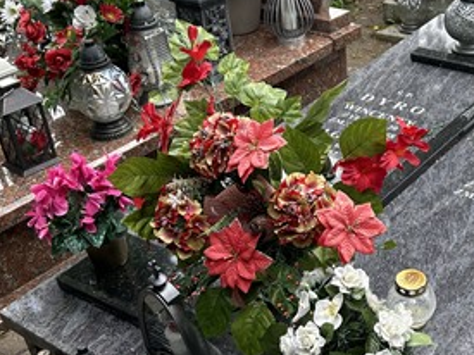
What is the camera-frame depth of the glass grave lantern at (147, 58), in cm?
288.9
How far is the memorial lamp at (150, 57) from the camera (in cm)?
288.9
